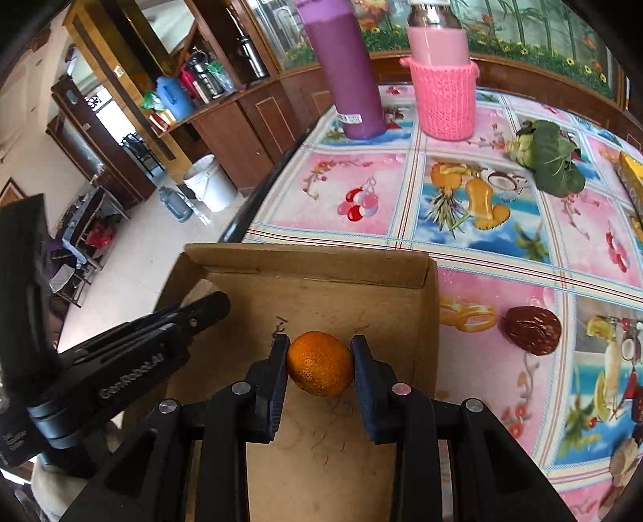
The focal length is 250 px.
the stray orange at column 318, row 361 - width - 3 centimeters
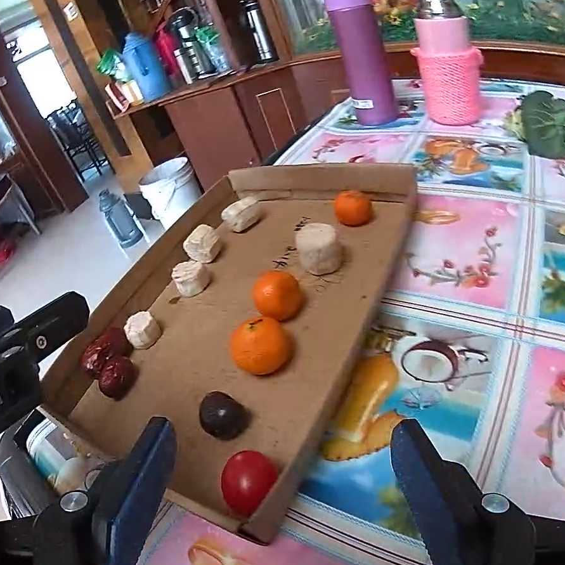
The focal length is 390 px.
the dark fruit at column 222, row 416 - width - 3 centimeters
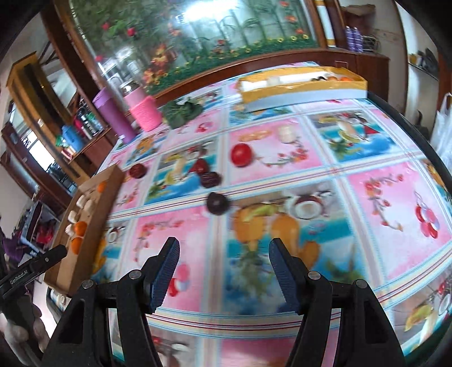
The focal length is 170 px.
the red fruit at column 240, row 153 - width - 3 centimeters
